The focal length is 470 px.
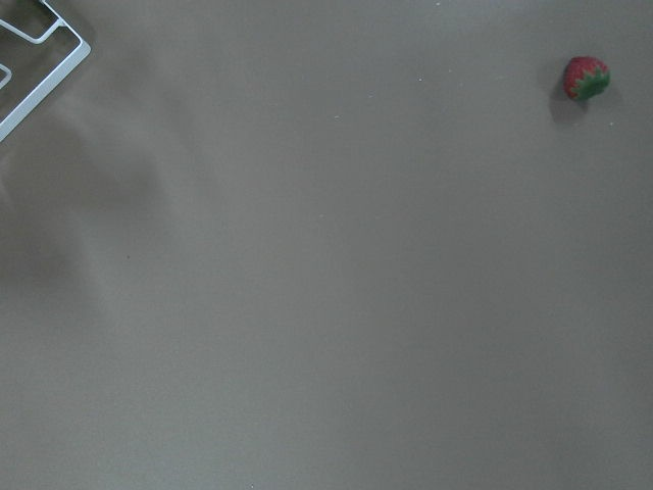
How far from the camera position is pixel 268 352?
1.238ft

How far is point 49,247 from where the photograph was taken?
0.374 meters

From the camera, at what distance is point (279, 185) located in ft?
1.246

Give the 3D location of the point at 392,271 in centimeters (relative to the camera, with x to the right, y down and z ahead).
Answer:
(5.2, 1.9, 38.1)

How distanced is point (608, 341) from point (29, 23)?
1.742 feet

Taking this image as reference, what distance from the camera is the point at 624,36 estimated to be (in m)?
0.389

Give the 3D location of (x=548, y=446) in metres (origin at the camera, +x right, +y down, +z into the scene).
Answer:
(0.179, 0.160, 0.382)

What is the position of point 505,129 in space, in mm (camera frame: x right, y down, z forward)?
(145, -96, 385)

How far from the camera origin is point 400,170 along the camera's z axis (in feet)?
1.255

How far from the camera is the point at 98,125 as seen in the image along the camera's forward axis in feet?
1.237

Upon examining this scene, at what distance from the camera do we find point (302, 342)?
378 mm

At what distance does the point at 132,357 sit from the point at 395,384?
0.210m

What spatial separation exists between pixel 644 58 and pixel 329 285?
320mm

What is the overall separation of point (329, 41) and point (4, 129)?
0.265 m

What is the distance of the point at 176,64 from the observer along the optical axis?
37.9 centimetres

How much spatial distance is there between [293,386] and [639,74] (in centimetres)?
38.1

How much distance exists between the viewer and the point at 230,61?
0.380 metres

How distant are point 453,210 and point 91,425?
0.334 metres
